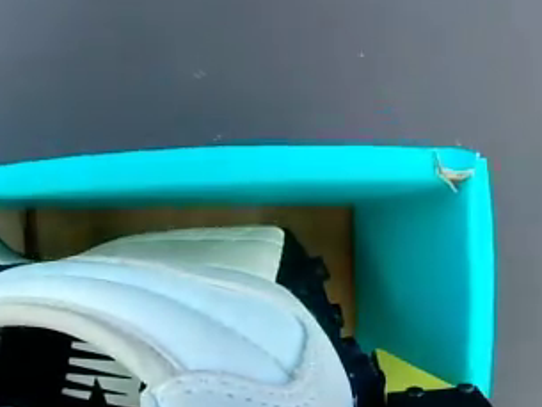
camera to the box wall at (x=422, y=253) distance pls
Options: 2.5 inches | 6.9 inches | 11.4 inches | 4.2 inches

4.2 inches

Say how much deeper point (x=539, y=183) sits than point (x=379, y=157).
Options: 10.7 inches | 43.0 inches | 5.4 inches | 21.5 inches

5.4 inches

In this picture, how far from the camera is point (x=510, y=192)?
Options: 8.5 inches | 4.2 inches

8.5 inches

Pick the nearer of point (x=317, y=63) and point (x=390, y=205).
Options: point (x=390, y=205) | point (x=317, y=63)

point (x=390, y=205)

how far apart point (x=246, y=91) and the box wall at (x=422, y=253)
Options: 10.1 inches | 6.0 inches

6.0 inches

